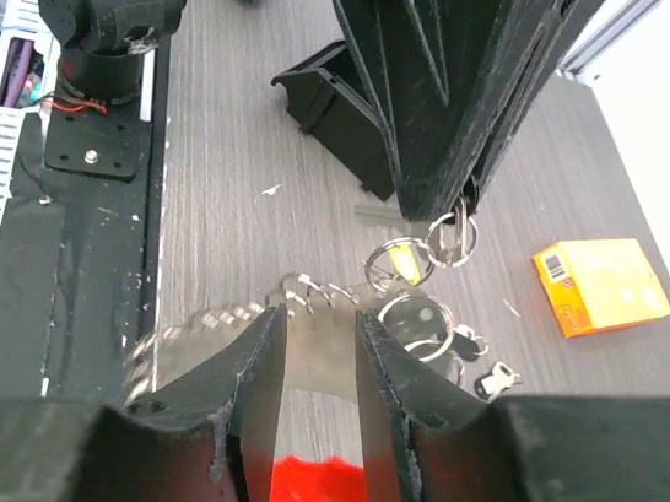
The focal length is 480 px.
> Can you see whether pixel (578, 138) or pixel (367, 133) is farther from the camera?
pixel (578, 138)
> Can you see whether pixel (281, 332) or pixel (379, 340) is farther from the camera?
pixel (281, 332)
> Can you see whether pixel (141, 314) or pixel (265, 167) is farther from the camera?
pixel (265, 167)
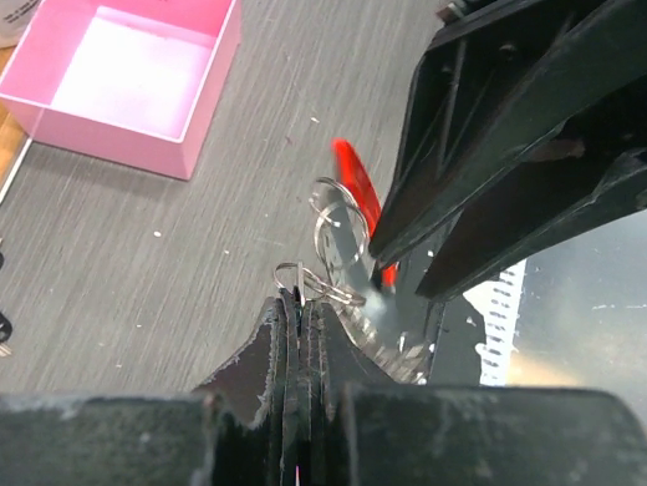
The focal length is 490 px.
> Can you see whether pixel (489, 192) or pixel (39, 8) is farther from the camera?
pixel (39, 8)
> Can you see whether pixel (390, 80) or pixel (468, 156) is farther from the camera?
pixel (390, 80)
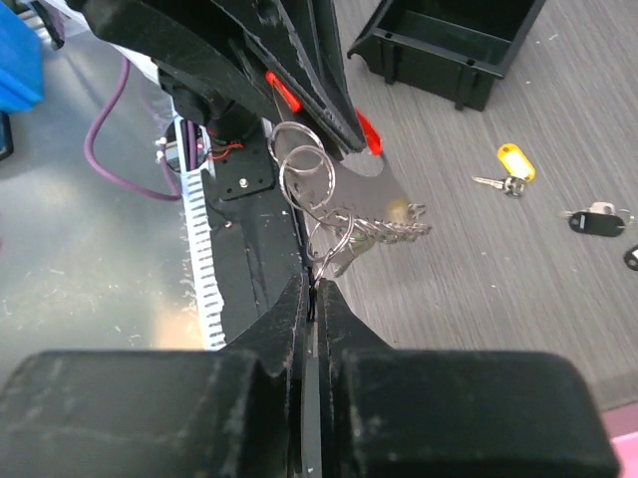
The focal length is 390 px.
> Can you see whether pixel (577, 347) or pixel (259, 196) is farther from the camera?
pixel (259, 196)
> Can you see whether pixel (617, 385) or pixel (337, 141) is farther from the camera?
pixel (617, 385)
